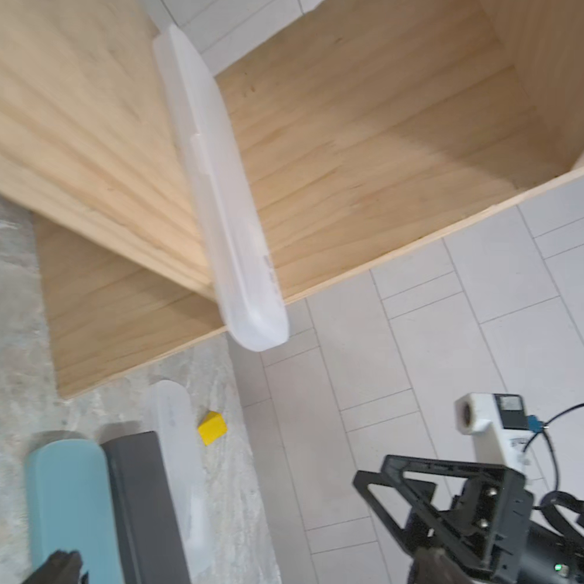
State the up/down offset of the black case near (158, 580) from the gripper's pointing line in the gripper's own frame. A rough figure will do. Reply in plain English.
Shift 28 centimetres down to line up.
